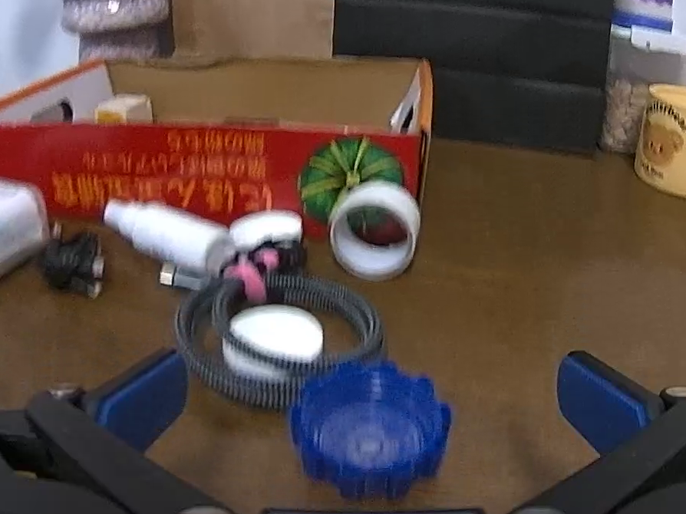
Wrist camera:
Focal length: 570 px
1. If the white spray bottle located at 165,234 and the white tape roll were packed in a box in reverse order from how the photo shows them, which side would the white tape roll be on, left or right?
Left.
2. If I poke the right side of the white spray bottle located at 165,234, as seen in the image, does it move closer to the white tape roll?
No.
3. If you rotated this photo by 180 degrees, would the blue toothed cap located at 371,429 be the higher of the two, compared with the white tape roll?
Yes.
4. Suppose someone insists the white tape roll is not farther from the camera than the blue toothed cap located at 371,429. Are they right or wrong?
Wrong.
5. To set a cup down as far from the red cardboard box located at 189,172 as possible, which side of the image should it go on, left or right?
Right.
